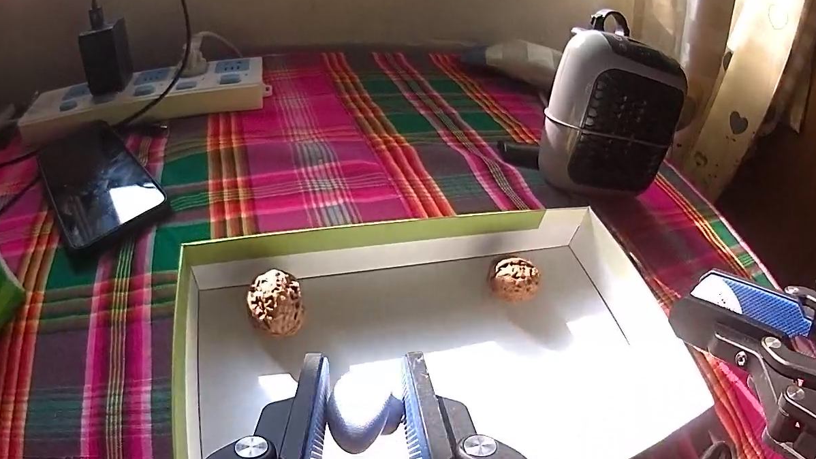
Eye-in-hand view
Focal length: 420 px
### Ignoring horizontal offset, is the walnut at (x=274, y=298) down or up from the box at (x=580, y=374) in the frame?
Up.

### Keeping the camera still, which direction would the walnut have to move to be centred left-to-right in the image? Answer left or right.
Right.

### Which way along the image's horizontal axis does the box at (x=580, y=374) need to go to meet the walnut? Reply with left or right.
Left.

